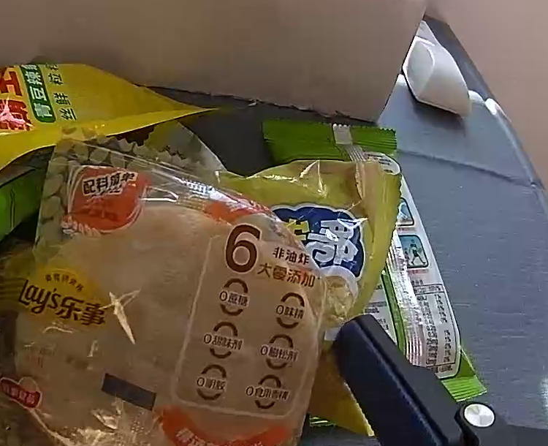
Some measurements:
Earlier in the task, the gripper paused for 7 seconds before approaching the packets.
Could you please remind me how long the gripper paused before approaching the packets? The gripper paused for 7 seconds before approaching the packets.
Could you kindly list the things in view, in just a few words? Food packets, cardboard-like panel, white object, dark gripper part
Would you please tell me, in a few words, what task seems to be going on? Picking up or sorting packaged food
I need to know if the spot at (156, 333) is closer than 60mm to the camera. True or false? false
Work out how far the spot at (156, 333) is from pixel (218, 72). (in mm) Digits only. 178
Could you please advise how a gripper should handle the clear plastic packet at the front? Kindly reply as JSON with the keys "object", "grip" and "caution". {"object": "clear plastic packet", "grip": "pinch gently by the edge of the wrapper", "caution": "avoid squeezing hard, as the contents may break"}
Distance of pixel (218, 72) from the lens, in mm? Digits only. 237
